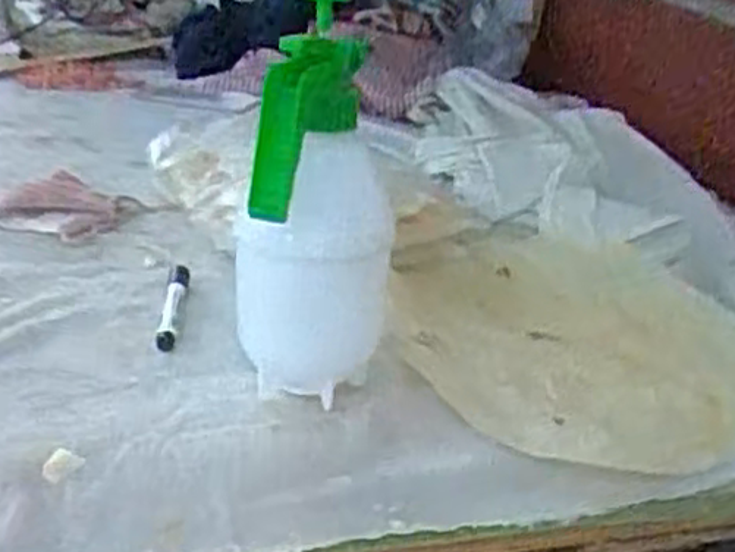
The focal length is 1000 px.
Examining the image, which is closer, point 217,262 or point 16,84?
point 217,262

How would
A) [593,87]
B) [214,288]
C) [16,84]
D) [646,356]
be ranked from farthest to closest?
[593,87]
[16,84]
[214,288]
[646,356]

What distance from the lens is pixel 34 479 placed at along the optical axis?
61.5cm

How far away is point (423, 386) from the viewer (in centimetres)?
72.3

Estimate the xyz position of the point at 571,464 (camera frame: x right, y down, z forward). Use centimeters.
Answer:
(13.7, 12.7, 67.6)

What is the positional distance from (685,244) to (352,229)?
43.2 centimetres

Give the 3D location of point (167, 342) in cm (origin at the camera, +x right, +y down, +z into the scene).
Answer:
(-15.6, 5.2, 78.0)

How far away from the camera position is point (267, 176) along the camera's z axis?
0.623m

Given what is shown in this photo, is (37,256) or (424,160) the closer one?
(37,256)

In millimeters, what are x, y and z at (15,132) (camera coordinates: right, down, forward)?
(-454, -184, 1283)

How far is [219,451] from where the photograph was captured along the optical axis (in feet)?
2.169

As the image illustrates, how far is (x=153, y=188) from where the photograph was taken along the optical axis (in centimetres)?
102.3

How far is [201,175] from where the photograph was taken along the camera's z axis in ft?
3.234

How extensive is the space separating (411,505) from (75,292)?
1.248 feet

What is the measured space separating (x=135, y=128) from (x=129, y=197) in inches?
9.67

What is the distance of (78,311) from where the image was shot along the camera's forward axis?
830 millimetres

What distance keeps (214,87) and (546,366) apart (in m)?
0.796

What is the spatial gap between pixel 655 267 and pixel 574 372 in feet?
0.720

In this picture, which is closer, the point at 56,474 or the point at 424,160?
the point at 56,474

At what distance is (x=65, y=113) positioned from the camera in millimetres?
1330

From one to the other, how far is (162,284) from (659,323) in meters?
0.431

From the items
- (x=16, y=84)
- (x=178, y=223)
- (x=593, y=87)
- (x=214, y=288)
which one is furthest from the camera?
(x=593, y=87)

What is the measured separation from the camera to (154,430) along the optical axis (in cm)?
67.0
